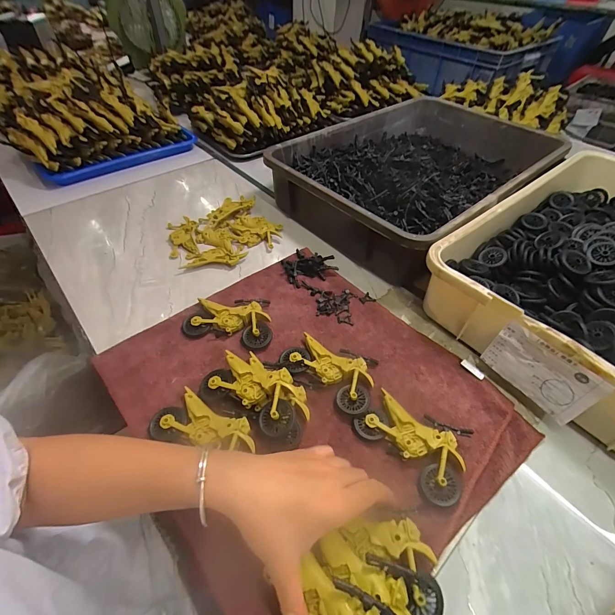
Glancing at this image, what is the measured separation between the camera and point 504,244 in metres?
0.50

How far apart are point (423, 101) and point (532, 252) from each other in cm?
50.1

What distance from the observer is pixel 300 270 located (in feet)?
1.68

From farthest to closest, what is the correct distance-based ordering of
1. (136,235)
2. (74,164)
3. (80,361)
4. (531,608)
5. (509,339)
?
(74,164), (136,235), (80,361), (509,339), (531,608)

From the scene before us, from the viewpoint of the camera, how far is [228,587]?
0.27 metres

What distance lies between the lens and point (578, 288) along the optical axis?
420mm

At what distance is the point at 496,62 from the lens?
914mm

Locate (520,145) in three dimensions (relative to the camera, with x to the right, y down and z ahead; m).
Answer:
(0.449, -0.342, 0.701)

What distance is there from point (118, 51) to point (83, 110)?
72.3 cm

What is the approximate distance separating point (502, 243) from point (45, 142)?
801 mm

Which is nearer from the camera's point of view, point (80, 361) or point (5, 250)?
point (80, 361)

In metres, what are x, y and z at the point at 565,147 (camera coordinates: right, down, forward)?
(0.467, -0.289, 0.602)

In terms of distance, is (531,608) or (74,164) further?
(74,164)

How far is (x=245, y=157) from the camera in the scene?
75.2 centimetres

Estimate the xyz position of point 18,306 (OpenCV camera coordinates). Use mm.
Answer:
(-647, -3, 746)

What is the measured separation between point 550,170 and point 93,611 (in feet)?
2.60

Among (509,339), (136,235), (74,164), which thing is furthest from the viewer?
(74,164)

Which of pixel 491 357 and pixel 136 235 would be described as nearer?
pixel 491 357

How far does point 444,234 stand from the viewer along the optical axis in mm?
433

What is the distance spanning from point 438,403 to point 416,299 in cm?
16.7

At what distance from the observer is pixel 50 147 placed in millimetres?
606

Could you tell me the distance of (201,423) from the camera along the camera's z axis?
34.2 cm

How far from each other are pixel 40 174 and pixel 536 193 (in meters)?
0.90
